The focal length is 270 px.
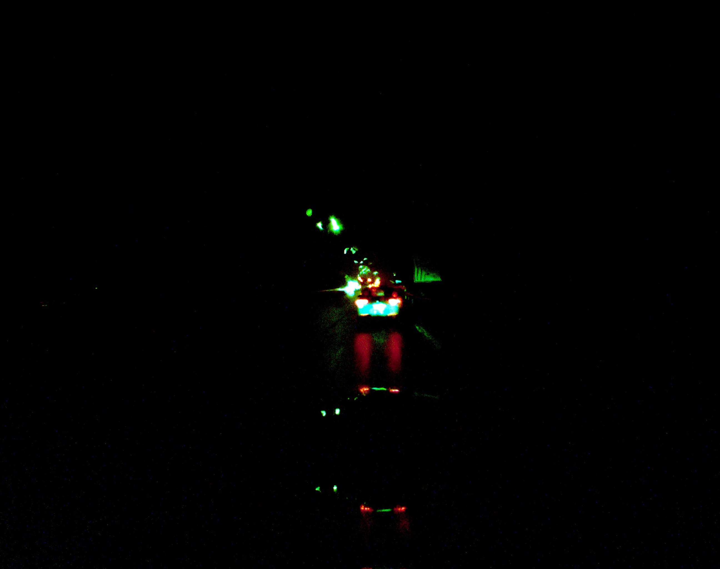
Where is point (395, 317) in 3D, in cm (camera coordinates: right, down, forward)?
(113, 125, 987)

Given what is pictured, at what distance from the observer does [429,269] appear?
21.3 m

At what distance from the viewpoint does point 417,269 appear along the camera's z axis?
21.3 m

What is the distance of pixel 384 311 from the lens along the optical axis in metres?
9.86

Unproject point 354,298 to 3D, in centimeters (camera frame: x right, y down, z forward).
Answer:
(-40, 58, 1008)

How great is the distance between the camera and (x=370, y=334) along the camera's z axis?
980cm

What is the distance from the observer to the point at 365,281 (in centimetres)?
6193

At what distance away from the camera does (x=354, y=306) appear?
9.99 m

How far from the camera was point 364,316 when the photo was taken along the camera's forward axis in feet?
32.4

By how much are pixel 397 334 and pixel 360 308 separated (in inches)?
84.4

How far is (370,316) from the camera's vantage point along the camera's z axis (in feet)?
32.2

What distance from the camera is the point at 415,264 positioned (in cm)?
2136

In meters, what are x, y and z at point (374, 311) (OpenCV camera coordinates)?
(0.34, 1.05, 9.86)

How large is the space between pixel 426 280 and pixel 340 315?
994 cm
